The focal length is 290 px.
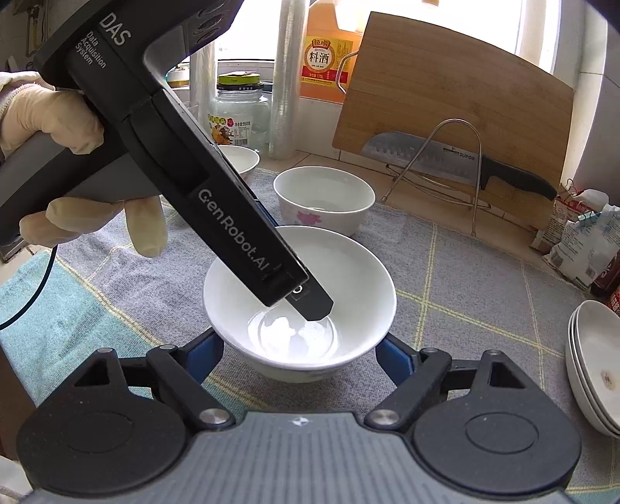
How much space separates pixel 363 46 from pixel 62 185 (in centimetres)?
42.8

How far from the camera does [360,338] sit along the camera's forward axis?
0.14 meters

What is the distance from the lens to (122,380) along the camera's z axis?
0.07m

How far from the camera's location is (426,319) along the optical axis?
239mm

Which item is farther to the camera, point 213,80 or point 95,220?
point 213,80

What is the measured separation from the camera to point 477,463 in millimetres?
36

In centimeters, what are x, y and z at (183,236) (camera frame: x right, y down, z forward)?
(-12.4, -3.1, 28.9)

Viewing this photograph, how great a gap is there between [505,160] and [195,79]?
529mm

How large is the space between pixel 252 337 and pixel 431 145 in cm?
33.9

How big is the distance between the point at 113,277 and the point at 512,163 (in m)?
0.50

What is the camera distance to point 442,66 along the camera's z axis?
0.985 feet

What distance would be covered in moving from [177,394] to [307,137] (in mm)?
513

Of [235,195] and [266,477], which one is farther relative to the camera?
[235,195]

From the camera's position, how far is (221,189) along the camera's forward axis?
80mm

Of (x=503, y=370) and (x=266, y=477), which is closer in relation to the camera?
(x=266, y=477)

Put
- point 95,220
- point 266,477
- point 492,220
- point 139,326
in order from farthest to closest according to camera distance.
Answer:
1. point 492,220
2. point 139,326
3. point 95,220
4. point 266,477

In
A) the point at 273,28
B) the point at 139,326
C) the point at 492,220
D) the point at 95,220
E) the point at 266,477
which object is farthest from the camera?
the point at 273,28

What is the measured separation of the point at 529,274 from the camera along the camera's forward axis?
305 millimetres

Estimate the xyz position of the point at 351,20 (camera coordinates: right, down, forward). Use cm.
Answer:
(8.9, -42.2, 35.5)

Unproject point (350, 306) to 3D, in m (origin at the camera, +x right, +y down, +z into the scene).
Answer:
(0.029, 0.023, 0.163)

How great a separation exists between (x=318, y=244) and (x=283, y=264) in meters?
0.09

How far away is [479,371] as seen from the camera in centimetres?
7.4

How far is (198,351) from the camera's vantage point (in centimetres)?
10.8
